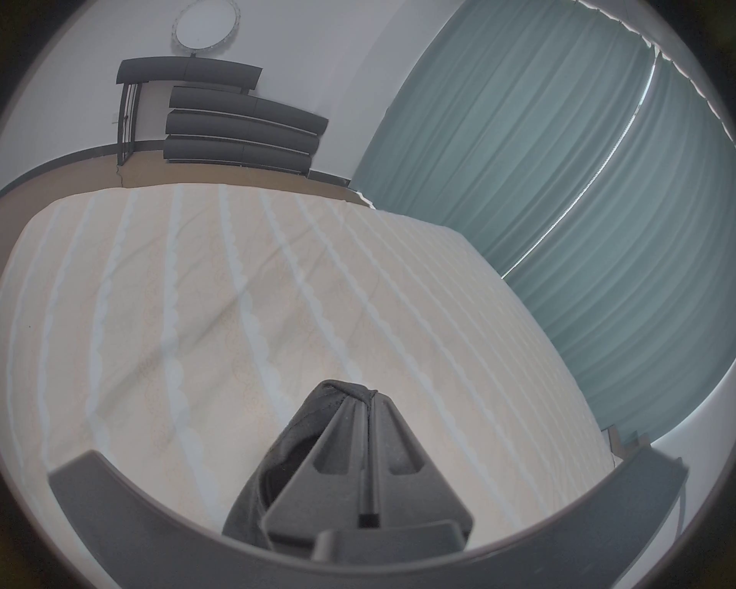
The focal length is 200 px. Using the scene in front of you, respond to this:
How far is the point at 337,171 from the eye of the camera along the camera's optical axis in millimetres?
1762

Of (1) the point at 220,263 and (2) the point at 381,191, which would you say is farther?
(2) the point at 381,191

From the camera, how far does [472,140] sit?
1041 millimetres

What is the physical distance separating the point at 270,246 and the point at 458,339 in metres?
0.335

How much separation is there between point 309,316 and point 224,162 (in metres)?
1.658

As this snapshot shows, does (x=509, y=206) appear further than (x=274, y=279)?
Yes

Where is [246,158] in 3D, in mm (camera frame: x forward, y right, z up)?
(1179, -906, 1026)

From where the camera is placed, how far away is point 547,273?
893 mm

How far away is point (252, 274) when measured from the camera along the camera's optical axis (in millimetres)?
213

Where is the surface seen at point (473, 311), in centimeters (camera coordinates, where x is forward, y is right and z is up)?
(43.0, 24.8, -3.9)

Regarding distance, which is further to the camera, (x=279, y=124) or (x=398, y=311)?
(x=279, y=124)

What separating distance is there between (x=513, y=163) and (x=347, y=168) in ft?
4.823

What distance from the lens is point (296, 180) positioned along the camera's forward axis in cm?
155.0

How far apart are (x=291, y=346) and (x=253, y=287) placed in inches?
3.18

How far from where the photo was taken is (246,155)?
1.160 meters

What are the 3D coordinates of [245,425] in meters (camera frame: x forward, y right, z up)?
(0.119, -0.091, -0.099)

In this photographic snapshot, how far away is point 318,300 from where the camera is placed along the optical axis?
0.237 m

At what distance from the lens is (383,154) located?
1.624m

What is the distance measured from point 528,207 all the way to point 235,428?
1.445 m

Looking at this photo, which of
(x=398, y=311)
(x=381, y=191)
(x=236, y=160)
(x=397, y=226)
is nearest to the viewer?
(x=398, y=311)

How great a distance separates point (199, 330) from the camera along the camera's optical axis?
5.65 inches

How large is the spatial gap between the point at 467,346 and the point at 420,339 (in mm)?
114

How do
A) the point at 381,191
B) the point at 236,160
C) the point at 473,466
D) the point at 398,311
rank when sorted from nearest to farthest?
the point at 473,466
the point at 398,311
the point at 236,160
the point at 381,191
